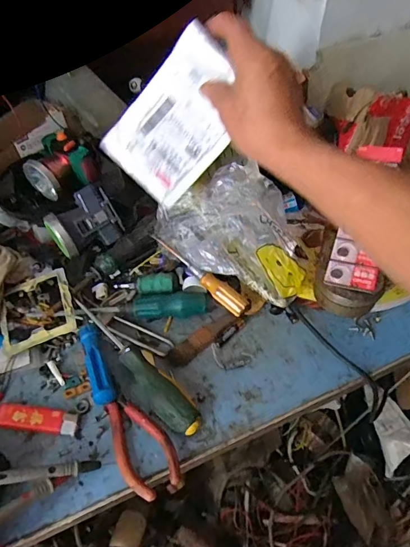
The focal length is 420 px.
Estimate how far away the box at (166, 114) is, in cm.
46.5
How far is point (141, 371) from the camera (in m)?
0.419
